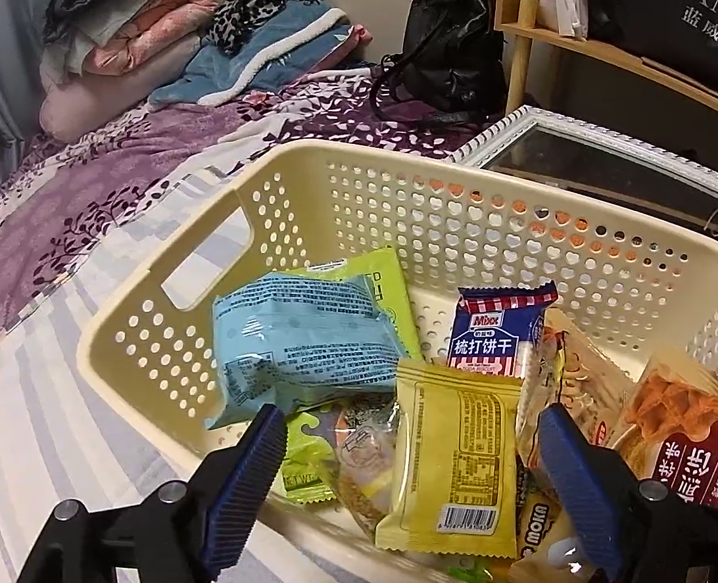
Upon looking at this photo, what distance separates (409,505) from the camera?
0.413ft

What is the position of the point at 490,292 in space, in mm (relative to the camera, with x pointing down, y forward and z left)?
(0, 193, -65)

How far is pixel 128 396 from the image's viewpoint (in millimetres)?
169

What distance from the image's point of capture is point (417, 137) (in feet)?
2.179

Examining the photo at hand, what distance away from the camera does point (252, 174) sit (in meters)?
0.230

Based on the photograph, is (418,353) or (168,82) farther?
(168,82)

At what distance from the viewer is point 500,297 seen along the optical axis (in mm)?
191

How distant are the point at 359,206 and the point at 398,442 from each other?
16.2 cm

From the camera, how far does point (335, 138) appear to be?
2.258 feet

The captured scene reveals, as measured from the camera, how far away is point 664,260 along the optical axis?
16.9cm

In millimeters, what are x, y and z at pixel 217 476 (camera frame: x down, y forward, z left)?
(40, 78, 32)

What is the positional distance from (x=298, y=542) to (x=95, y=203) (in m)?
0.802

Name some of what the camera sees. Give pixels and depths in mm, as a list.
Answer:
- black backpack (452, 46): 618 mm
- light blue packet (296, 341): 174 mm
- Mixx cracker packet (490, 334): 181 mm
- cream perforated basket (503, 188): 198 mm
- yellow packet (452, 459): 134 mm

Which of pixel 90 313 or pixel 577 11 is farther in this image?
pixel 577 11

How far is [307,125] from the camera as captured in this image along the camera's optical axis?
704 millimetres

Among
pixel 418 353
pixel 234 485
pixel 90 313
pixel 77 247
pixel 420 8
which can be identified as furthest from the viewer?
pixel 420 8

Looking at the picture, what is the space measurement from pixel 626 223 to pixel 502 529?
0.157 metres

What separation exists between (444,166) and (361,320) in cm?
9.4
